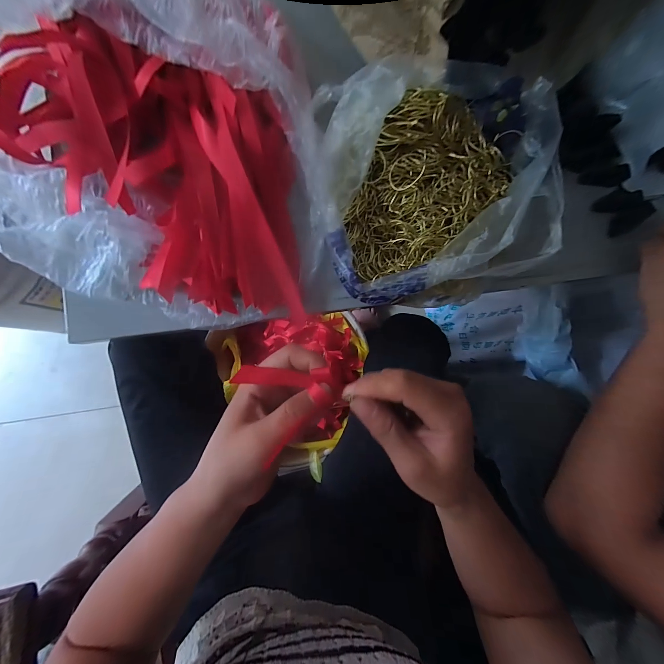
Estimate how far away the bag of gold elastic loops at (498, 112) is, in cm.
26.3
